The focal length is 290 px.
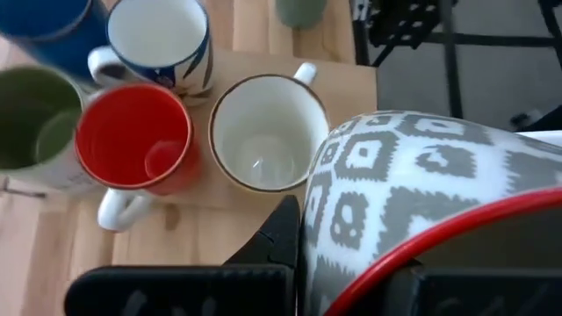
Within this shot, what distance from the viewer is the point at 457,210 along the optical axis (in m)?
0.053

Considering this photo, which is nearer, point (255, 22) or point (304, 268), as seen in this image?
point (304, 268)

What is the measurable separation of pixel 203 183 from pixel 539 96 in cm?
192.2

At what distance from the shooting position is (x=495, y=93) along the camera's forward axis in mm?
1479

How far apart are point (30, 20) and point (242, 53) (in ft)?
0.720

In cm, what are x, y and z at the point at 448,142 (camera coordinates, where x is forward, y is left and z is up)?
(6.9, -4.0, 0.4)

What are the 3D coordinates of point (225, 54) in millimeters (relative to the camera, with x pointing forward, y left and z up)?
(384, 78, 143)

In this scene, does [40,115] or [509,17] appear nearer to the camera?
[40,115]

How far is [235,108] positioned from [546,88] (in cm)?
200.1

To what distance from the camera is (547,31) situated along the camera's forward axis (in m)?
1.637

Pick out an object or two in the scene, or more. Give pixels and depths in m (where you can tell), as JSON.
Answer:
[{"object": "raised wooden board", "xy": [342, 79], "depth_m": 0.366}, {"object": "grey-and-white patterned mug", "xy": [414, 183], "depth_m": 0.061}, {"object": "cream mug", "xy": [268, 132]}]

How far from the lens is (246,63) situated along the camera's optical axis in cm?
38.1

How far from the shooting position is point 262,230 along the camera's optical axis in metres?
0.076

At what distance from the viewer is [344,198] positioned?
69 millimetres

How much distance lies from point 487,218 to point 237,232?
320 millimetres

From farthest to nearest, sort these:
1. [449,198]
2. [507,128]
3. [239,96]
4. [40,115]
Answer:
[507,128] → [40,115] → [239,96] → [449,198]

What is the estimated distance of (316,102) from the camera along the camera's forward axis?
0.222 m

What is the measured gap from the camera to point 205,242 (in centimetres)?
34.1
